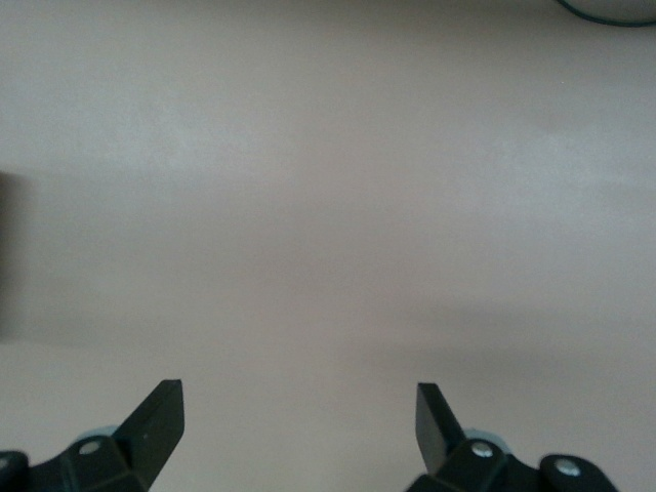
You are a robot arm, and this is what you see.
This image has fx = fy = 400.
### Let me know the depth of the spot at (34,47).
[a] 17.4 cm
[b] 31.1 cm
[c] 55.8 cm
[c]

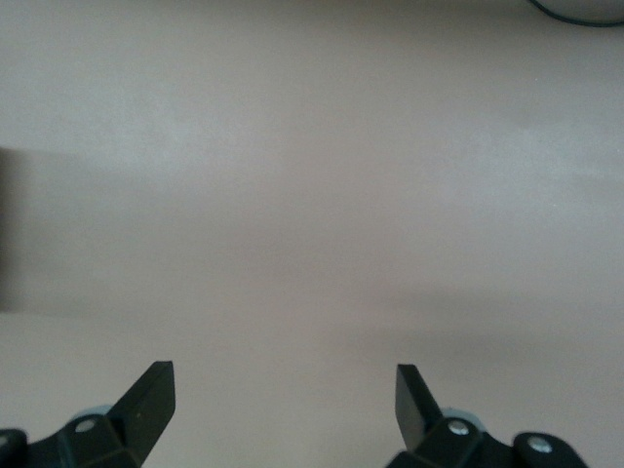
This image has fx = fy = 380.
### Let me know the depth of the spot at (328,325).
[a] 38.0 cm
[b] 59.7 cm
[b]

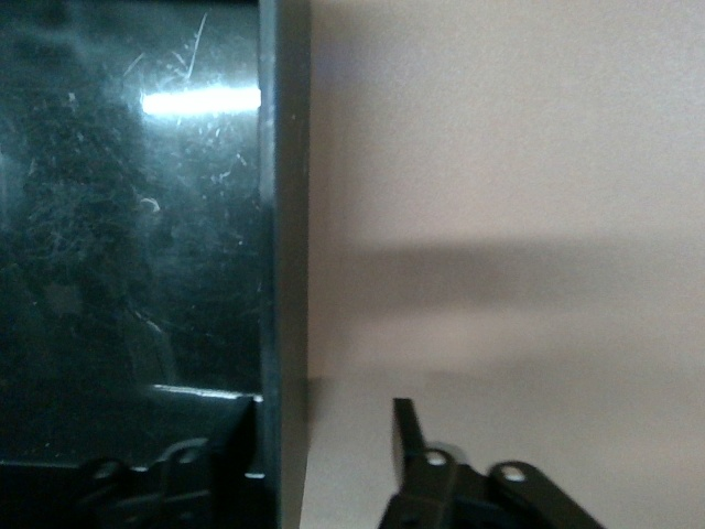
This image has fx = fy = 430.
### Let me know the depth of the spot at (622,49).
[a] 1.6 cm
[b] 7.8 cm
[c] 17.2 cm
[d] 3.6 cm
[c]

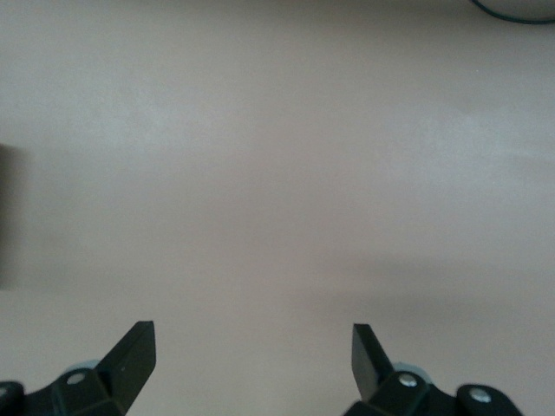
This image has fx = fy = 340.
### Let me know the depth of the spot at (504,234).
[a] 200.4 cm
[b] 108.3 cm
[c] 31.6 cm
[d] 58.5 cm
[d]

